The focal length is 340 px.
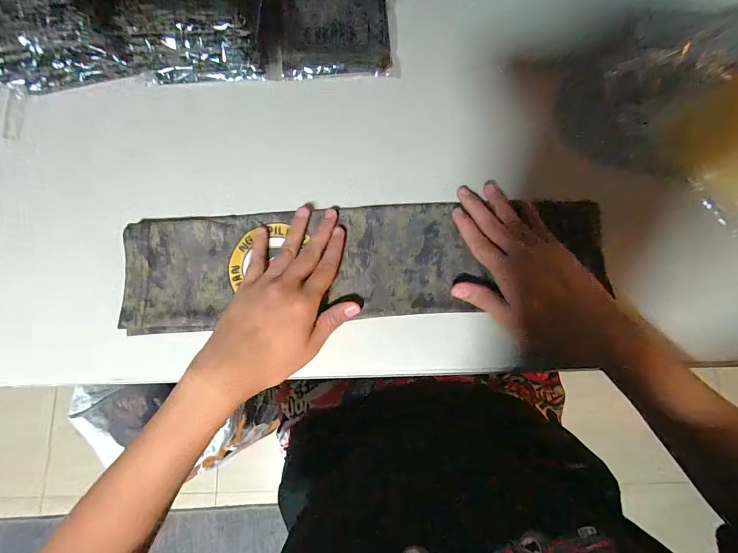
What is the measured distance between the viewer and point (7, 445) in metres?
1.286

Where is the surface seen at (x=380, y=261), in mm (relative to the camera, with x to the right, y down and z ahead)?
(11, -15, 347)

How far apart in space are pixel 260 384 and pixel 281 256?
0.119 meters

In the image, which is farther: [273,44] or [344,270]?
[273,44]

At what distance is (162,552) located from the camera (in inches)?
35.85

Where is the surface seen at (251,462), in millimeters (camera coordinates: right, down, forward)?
(-388, 613, 1116)

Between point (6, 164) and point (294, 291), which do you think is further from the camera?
point (6, 164)

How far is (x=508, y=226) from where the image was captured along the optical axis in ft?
1.121

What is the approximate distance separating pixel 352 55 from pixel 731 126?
0.407 m

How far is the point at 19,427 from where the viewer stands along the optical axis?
51.69 inches

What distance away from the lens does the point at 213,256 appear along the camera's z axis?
348mm

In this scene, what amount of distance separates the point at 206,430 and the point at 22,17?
15.60 inches

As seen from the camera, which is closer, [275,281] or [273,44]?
[275,281]

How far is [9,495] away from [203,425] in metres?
1.708

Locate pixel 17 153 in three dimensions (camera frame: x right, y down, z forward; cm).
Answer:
(-38.4, -13.5, 36.8)

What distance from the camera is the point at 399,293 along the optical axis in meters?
0.339

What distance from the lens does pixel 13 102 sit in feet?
1.213

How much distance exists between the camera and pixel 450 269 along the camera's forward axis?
13.54 inches

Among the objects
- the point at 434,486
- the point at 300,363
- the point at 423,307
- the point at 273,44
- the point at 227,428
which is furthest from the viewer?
the point at 227,428

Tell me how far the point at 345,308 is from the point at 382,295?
1.58 inches

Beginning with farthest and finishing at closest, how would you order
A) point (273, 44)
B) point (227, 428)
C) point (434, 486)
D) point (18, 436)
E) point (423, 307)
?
point (18, 436)
point (227, 428)
point (434, 486)
point (273, 44)
point (423, 307)

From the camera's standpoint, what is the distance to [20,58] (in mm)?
334

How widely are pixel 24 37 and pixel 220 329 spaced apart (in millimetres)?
333
